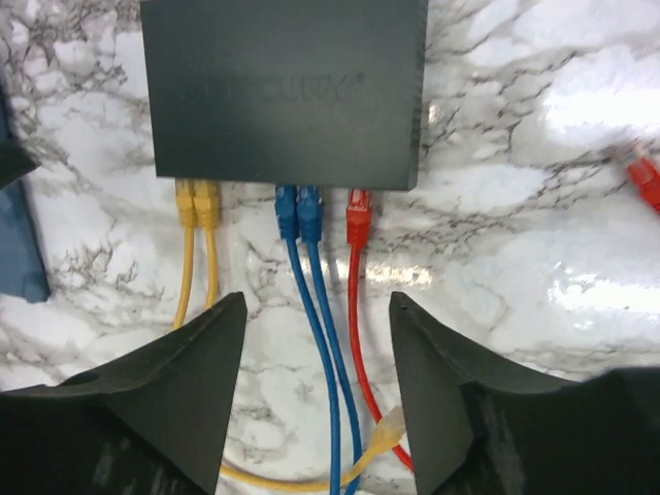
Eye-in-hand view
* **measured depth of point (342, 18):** 19 centimetres.
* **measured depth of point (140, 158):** 28 centimetres.
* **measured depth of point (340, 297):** 25 centimetres.
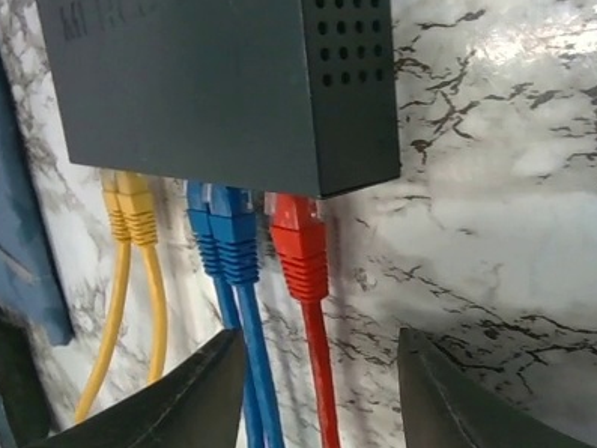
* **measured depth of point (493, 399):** 9 centimetres.
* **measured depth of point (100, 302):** 35 centimetres.
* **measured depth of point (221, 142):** 15 centimetres.
